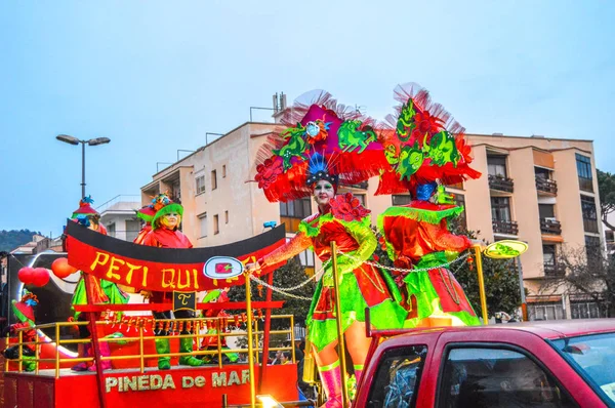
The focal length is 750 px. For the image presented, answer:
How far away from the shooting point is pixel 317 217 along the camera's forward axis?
745 centimetres

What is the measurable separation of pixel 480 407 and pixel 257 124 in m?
30.1

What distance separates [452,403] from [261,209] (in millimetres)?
29135

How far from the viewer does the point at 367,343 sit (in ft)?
22.0

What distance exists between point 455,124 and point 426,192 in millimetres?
791

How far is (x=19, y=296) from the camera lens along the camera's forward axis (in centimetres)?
1259

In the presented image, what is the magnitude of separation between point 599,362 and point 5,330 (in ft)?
37.3

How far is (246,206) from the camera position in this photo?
32.8 meters

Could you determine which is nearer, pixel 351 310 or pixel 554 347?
pixel 554 347

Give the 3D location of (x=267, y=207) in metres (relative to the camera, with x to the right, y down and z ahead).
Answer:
(-1.75, 0.16, 32.41)

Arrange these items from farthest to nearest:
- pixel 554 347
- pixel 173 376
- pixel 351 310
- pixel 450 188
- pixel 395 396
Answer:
pixel 450 188 → pixel 173 376 → pixel 351 310 → pixel 395 396 → pixel 554 347

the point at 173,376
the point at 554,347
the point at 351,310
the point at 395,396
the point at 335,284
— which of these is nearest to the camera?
the point at 554,347

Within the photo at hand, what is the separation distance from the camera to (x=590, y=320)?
3506 mm

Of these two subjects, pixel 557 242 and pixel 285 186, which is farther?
pixel 557 242

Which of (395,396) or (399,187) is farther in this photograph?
(399,187)

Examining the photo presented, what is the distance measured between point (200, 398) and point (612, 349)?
584cm

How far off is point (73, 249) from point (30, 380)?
2.36m

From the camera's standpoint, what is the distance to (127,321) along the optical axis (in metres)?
8.15

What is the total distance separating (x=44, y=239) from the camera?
4834 cm

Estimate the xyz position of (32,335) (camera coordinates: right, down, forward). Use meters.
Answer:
(-4.23, 2.03, 11.51)

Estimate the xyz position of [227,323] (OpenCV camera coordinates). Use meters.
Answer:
(-0.96, 1.42, 8.91)

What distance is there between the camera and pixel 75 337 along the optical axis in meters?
12.7

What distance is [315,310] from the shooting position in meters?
7.00
